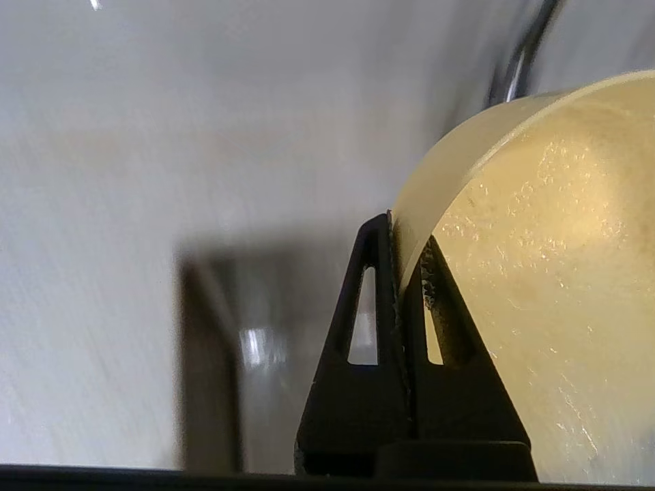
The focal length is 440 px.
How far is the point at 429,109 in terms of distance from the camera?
0.45m

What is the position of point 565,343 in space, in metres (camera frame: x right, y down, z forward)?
(0.087, 0.036, 0.157)

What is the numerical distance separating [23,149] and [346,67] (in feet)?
0.99

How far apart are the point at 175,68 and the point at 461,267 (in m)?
0.34

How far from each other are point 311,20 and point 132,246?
0.808 feet

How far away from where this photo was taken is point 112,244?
389mm

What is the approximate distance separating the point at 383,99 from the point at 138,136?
0.23 metres

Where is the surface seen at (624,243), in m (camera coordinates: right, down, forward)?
(0.112, -0.001, 0.161)

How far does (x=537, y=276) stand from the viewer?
0.16 metres

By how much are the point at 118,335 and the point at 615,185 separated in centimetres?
35.7

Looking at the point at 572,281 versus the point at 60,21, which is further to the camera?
the point at 60,21

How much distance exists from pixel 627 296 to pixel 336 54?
0.33m

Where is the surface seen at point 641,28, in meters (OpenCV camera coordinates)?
(0.290, -0.200, 0.396)

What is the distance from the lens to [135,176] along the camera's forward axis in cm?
41.9

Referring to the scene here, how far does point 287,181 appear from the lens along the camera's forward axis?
1.432ft

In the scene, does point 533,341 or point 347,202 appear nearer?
point 533,341

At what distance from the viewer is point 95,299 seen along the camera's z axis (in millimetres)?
369

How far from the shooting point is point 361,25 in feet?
1.26

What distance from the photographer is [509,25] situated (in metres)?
0.34

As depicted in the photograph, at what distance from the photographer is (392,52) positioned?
1.331ft

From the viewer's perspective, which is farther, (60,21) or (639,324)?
(60,21)
